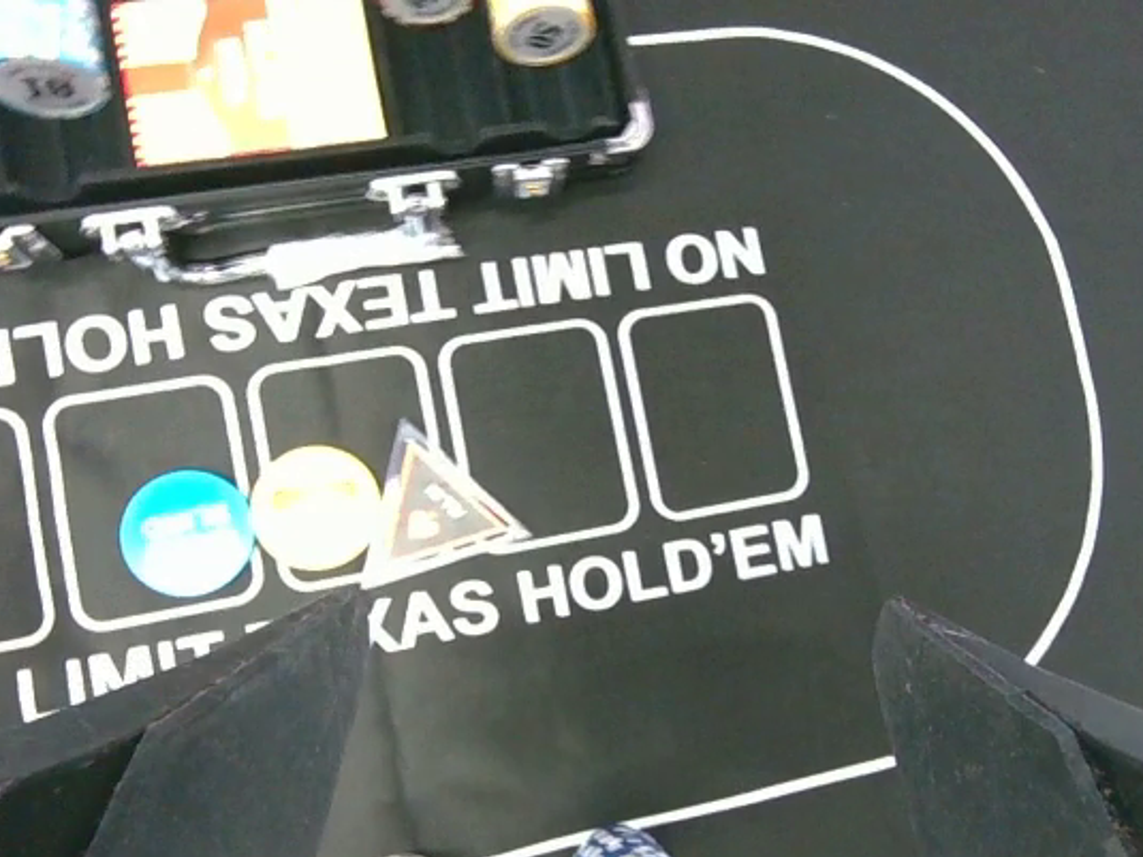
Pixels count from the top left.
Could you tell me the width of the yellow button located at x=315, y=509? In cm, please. 5.0
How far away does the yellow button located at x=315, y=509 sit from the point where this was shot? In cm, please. 34.4
